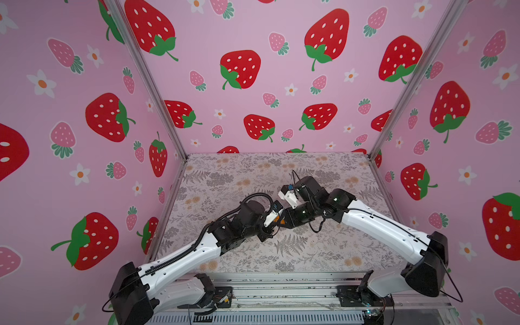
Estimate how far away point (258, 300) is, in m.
0.752
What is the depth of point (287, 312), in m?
0.733
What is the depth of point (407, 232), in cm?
44.7
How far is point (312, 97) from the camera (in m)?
0.983
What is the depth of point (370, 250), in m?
0.868
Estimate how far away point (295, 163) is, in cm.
120.2
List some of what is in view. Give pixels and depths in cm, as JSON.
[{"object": "aluminium base rail frame", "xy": [309, 299], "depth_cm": 75.5}]
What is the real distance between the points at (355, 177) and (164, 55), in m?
1.110
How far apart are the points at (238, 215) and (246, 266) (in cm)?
36.2
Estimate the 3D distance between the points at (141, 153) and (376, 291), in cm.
103.6
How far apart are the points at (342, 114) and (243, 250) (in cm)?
85.4
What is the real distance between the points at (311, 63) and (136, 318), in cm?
101.9
